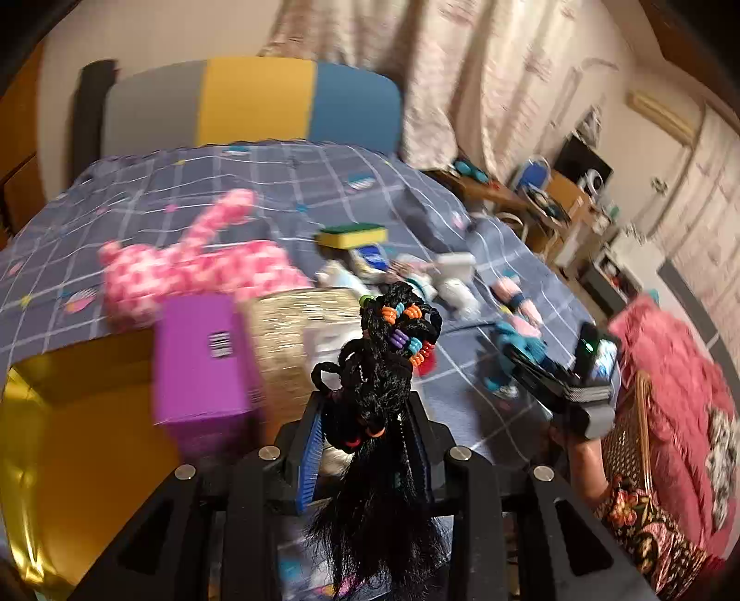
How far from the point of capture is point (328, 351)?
20.1 cm

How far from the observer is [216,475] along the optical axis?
0.066 metres

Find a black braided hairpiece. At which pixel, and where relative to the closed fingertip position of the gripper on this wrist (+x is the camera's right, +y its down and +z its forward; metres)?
(384, 370), offset (0.009, -0.016, -0.019)

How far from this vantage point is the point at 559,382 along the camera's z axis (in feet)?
0.850

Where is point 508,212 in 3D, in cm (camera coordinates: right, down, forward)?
(71.2, -54.6, 119.5)

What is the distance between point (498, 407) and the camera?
34.2cm

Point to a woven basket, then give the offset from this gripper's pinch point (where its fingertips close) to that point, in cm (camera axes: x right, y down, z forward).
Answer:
(287, 324), offset (-5.8, -3.4, 8.1)

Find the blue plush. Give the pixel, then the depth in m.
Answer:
(518, 342), 0.358 m

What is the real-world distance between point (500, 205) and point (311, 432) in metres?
1.409

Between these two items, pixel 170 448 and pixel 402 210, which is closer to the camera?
pixel 170 448

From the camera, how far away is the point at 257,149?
670 millimetres

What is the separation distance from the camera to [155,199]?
46.5 centimetres

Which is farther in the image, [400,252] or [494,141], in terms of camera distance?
[494,141]

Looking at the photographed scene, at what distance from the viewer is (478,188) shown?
1.015 metres

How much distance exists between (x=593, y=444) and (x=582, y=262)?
117.07 inches

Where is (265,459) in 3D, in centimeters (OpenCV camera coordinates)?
(-2.8, 3.9, 7.2)

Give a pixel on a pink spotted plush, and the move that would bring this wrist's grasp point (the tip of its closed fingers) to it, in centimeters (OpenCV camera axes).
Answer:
(194, 268), offset (-16.8, -8.9, 11.5)

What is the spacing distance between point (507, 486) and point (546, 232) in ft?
7.568

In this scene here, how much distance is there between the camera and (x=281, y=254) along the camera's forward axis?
0.271 m

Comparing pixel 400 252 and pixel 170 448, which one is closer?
pixel 170 448

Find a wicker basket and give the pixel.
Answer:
[629, 439]

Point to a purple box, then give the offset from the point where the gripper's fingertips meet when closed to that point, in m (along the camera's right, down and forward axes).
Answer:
(204, 356), offset (-0.102, -0.013, 0.032)

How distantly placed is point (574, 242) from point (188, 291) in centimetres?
257.7
